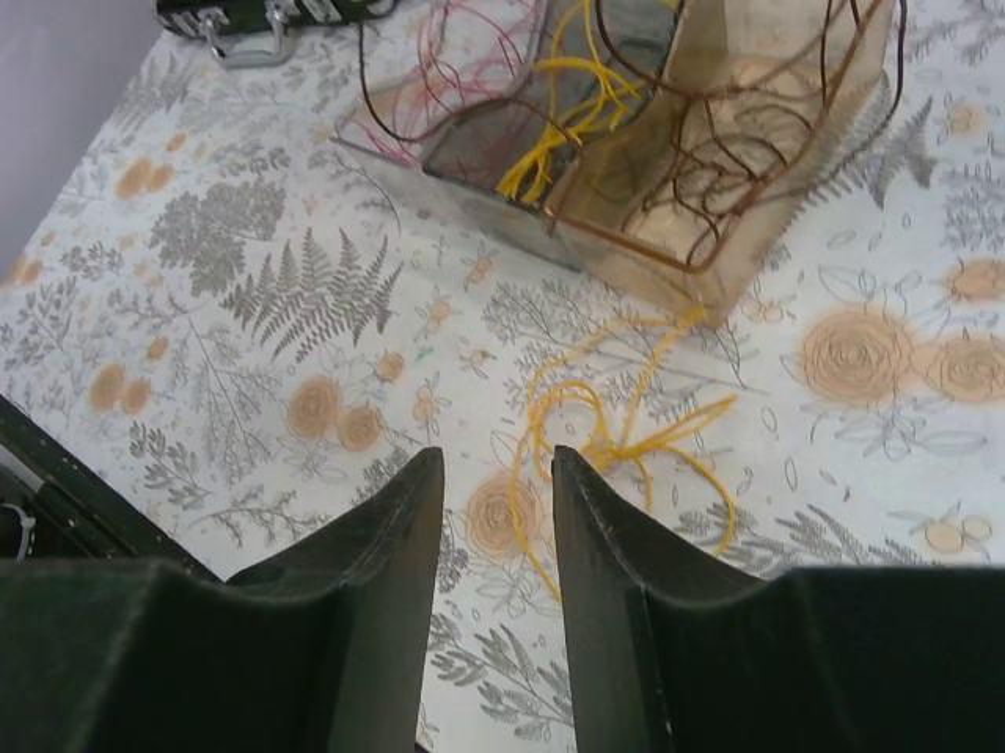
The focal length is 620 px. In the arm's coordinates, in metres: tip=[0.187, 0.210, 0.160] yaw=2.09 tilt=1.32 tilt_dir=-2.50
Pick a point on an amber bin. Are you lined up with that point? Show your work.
Amber bin: at (671, 207)
Going straight down, the gripper lands at: (641, 550)
Error right in the image ≈ 0.033 m
Error up in the image ≈ 0.169 m
Image right, in the arm's axes = (cos(yaw), sin(yaw)) = (cos(2.09), sin(2.09)) = (-0.496, 0.868)
Image up, in the arm's axes = (-sin(yaw), cos(yaw)) = (-0.868, -0.496)
Move = error right · image right + error up · image up = 0.033 · (-0.496, 0.868) + 0.169 · (-0.868, -0.496) = (-0.163, -0.055) m
Goal = tip + move = (0.187, 0.210) + (-0.163, -0.055) = (0.024, 0.155) m
Length of the move = √((-0.163)² + (-0.055)²) = 0.172 m
Lined up (within 0.02 m)? 0.172 ≥ 0.02, so no
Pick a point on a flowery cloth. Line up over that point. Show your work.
Flowery cloth: at (242, 333)
Going straight down, the gripper lands at: (641, 550)
Error right in the image ≈ -0.263 m
Error up in the image ≈ 0.163 m
Image right, in the arm's axes = (cos(yaw), sin(yaw)) = (cos(2.09), sin(2.09)) = (-0.496, 0.868)
Image up, in the arm's axes = (-sin(yaw), cos(yaw)) = (-0.868, -0.496)
Move = error right · image right + error up · image up = -0.263 · (-0.496, 0.868) + 0.163 · (-0.868, -0.496) = (-0.011, -0.309) m
Goal = tip + move = (0.187, 0.210) + (-0.011, -0.309) = (0.176, -0.099) m
Length of the move = √((-0.011)² + (-0.309)²) = 0.309 m
Lined up already (within 0.02 m)? 0.309 ≥ 0.02, so no
